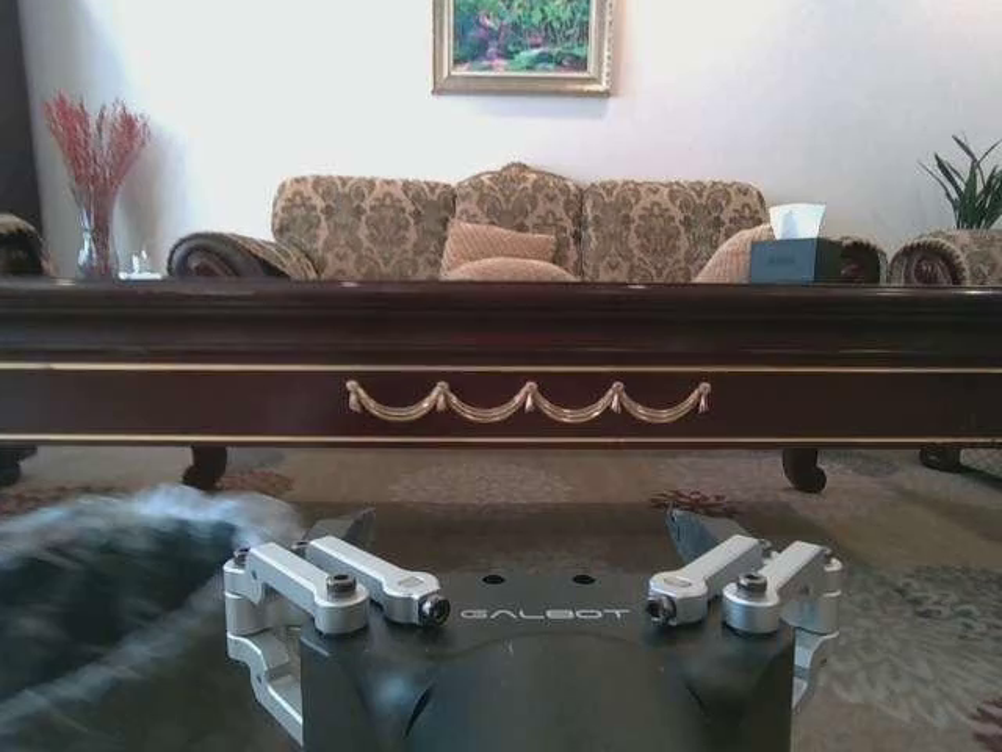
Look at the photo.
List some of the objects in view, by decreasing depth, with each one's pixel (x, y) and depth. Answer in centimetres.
1. framed painting: [479, 46], 273.0 cm
2. glass vase: [96, 259], 267.8 cm
3. red dried flower: [99, 152], 266.3 cm
4. green potted plant: [974, 193], 256.8 cm
5. brown patterned sofa: [323, 226], 252.8 cm
6. beige striped pillow: [465, 242], 247.0 cm
7. beige striped pillow: [730, 263], 222.1 cm
8. beige striped pillow: [495, 268], 203.6 cm
9. brown patterned sofa: [940, 257], 171.1 cm
10. teal tissue box: [805, 260], 107.6 cm
11. patterned carpet: [916, 666], 83.0 cm

